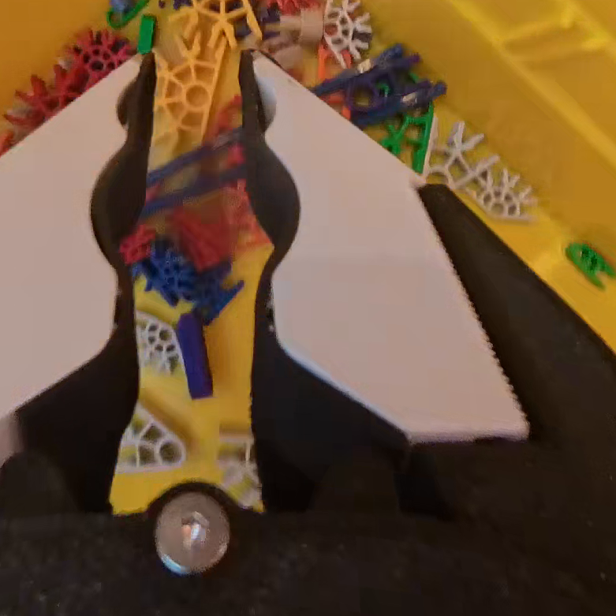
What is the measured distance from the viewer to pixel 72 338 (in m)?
0.073

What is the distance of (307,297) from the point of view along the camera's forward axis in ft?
0.269

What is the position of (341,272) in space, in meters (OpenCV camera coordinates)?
(0.004, -0.006, 0.085)

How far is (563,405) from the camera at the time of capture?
0.077 meters

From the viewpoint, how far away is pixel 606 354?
82mm

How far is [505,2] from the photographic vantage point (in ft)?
0.407

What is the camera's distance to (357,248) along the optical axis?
0.291 ft

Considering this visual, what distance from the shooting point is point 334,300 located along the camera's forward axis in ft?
0.269

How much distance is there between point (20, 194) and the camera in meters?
0.088

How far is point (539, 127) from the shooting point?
15.9 cm
